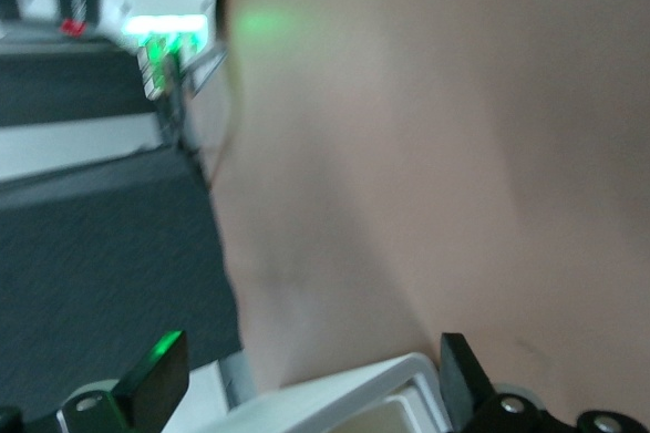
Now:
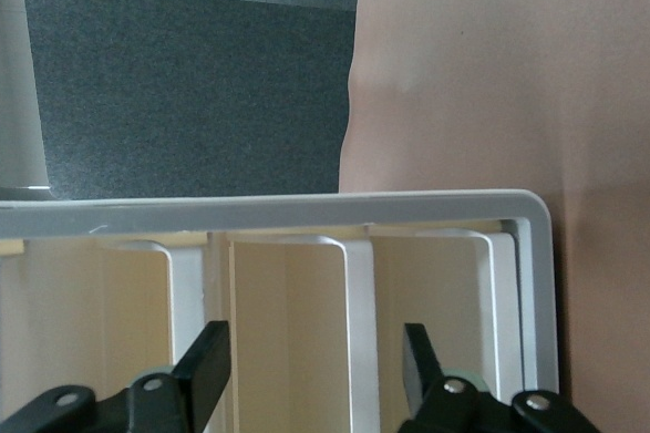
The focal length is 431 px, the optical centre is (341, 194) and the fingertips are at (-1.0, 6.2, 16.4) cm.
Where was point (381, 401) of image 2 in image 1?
out of view
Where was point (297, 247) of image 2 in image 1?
out of view
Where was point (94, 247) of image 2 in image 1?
out of view
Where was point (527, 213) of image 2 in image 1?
[418, 368]
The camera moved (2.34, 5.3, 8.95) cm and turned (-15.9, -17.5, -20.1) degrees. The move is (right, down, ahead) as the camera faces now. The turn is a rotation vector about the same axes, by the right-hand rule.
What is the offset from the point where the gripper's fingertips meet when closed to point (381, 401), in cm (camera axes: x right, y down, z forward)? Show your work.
In image 1: out of view, so can't triangulate
Depth by eye ≈ 19.7 cm
Right of the camera ≈ 1.9 cm
Down from the camera ≈ 9.6 cm
Offset = (right, down, depth) - fingertips = (1.9, 9.6, 19.7) - (-1.0, 6.2, 16.4) = (2.9, 3.4, 3.3) cm
Is that point where the fingertips would close? no
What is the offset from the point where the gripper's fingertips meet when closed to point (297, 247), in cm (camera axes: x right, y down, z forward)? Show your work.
In image 1: out of view, so can't triangulate
Depth by eye ≈ 24.3 cm
Right of the camera = (x - centre x) · depth / focal length = (297 - 341) · 24.3 / 431 = -2.5 cm
Down from the camera = (y - centre y) · depth / focal length = (247 - 194) · 24.3 / 431 = 3.0 cm
Offset = (right, down, depth) - fingertips = (-2.5, 3.0, 24.3) - (-1.0, 6.2, 16.4) = (-1.5, -3.2, 7.9) cm
Is that point where the fingertips would close? no
